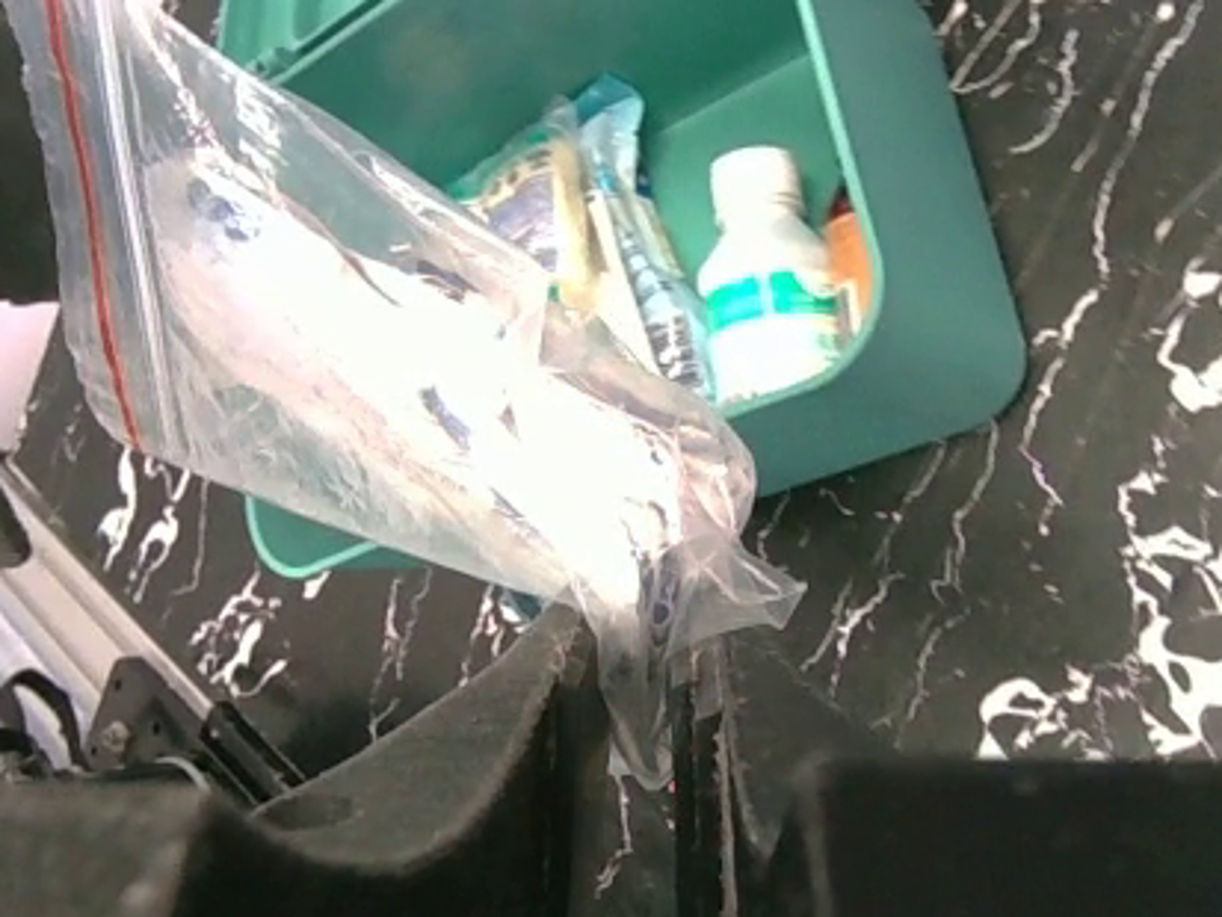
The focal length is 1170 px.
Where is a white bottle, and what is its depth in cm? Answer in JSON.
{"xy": [770, 294], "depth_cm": 35.3}
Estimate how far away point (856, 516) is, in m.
0.382
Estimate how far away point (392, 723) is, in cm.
48.9
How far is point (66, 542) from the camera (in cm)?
63.8
